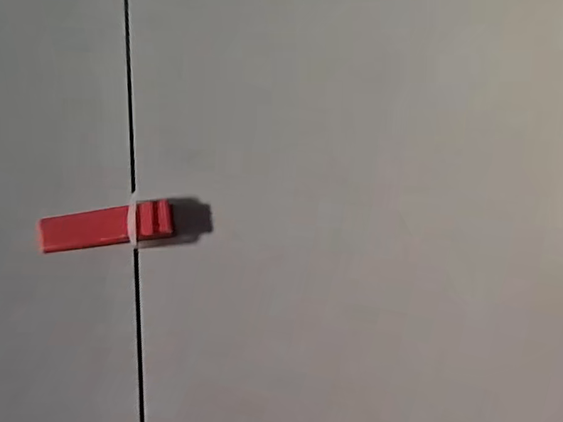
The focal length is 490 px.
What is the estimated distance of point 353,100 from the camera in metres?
0.350

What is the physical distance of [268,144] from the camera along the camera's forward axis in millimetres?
319

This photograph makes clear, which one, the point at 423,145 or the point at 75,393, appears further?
the point at 423,145

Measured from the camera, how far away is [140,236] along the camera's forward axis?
0.925 ft

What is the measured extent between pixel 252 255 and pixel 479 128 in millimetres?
211

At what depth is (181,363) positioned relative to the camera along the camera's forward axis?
0.950ft

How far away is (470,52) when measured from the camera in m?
0.395

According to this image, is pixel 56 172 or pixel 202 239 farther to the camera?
pixel 202 239

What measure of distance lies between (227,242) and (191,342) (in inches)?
2.53

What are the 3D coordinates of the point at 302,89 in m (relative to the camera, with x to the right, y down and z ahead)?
(0.014, -0.083, 0.333)

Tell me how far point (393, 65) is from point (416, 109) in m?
0.039

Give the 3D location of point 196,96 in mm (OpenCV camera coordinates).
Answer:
(-61, -82, 350)

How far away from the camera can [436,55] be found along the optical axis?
1.273 feet

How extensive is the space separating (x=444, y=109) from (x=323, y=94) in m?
0.103

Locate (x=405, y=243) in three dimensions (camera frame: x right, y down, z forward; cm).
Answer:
(9.4, 2.4, 37.0)

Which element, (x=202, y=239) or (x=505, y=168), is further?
(x=505, y=168)

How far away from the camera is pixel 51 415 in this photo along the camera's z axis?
25.8cm

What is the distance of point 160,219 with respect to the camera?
280 millimetres

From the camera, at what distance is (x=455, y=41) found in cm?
39.5

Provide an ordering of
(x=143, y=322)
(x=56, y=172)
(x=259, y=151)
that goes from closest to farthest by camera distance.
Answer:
1. (x=56, y=172)
2. (x=143, y=322)
3. (x=259, y=151)

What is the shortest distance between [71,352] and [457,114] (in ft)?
1.034

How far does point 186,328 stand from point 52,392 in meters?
0.077

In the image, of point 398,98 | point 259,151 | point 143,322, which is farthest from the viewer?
point 398,98
